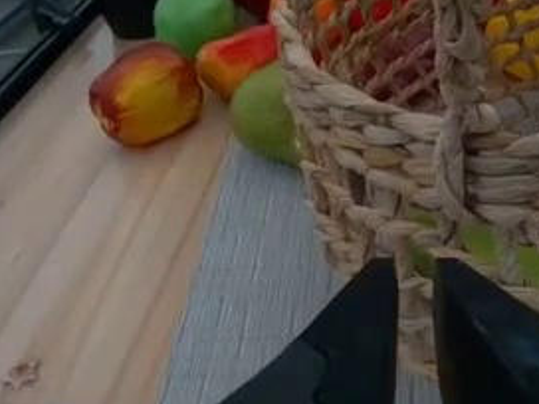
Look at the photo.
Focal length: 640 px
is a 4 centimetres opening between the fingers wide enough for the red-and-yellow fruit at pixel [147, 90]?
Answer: nope
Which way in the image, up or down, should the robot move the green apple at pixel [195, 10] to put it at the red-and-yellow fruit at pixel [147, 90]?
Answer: down
